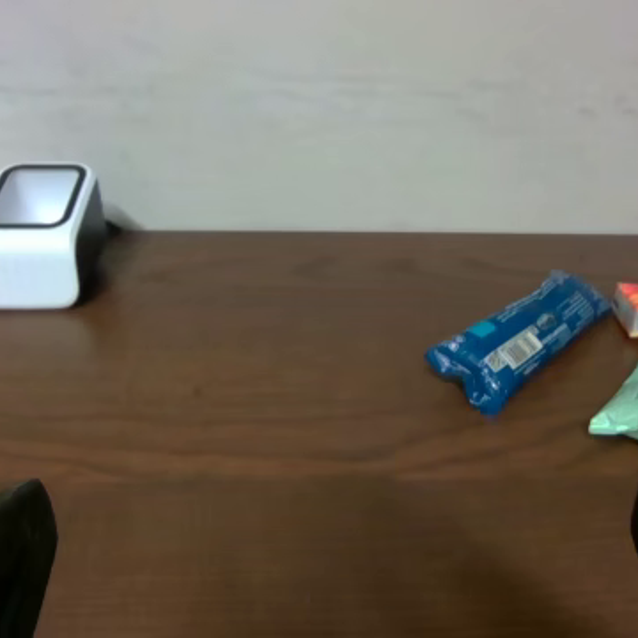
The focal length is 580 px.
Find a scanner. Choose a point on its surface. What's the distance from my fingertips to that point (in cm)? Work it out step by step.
Where the fingertips would meet: pixel (332, 527), depth ~ 9.5 cm
Scanner: pixel (31, 234), depth ~ 42.8 cm
Ahead = object depth - fingertip depth = 42.8 - 9.5 = 33.3 cm
Right of the fingertips ~ -22.6 cm
Down from the fingertips ~ -9.6 cm
Total distance = sqrt(ahead**2 + right**2 + down**2) = sqrt(33.3**2 + (-22.6)**2 + (-9.6)**2) = 41.4 cm
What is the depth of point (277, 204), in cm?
59.9
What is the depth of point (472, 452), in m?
0.340
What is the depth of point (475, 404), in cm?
36.8
